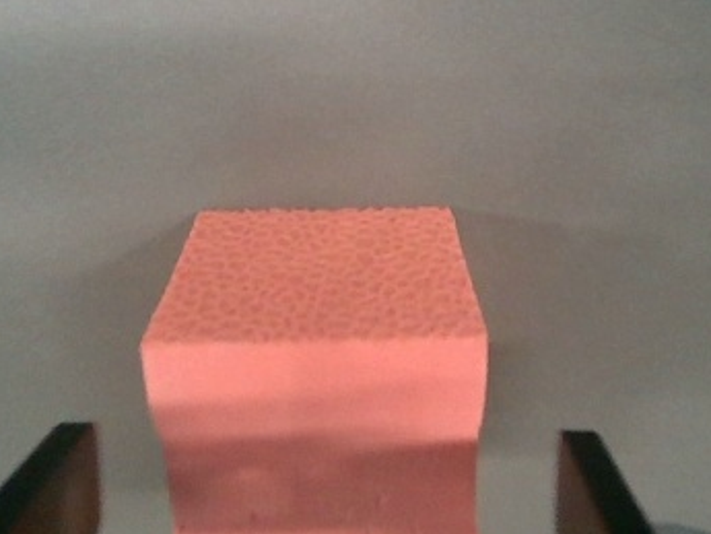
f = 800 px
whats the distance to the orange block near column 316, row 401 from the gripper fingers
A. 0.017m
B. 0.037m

B

